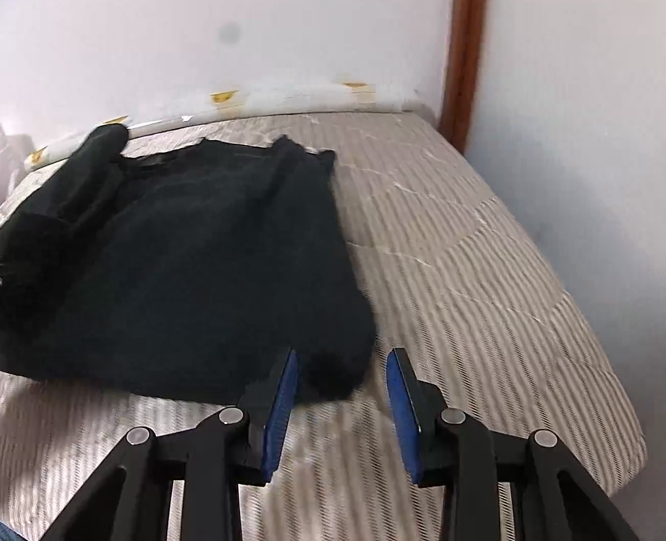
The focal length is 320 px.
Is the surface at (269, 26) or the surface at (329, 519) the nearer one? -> The surface at (329, 519)
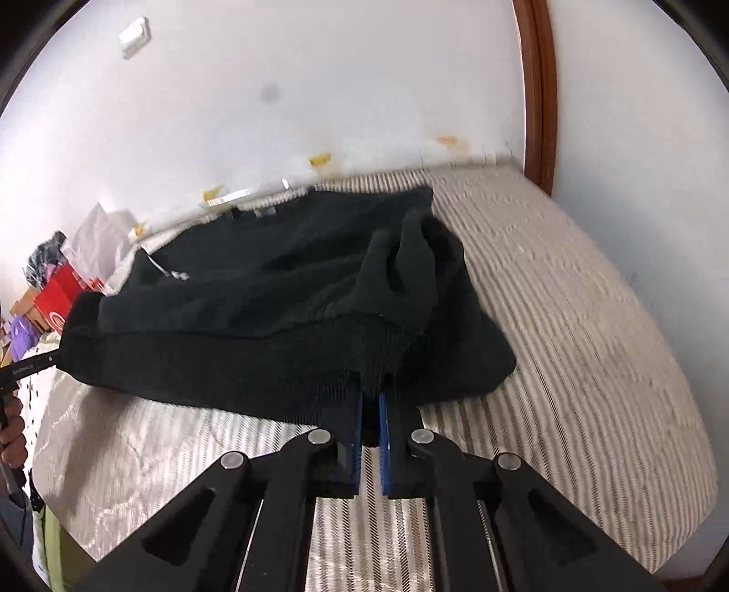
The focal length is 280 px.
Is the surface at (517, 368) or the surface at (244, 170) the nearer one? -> The surface at (517, 368)
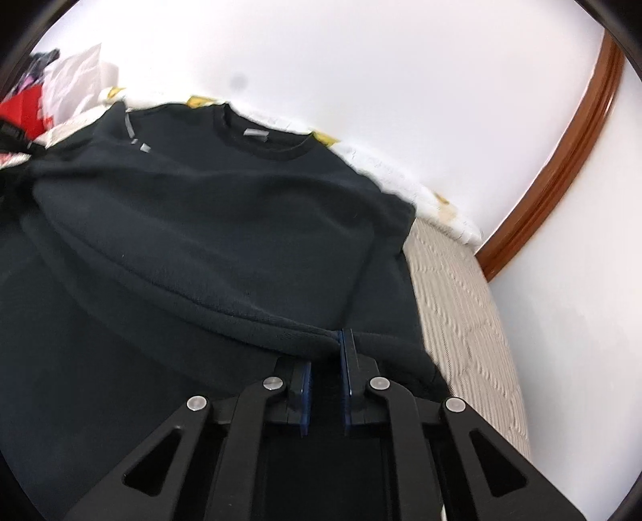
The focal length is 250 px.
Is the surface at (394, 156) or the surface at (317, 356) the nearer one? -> The surface at (317, 356)
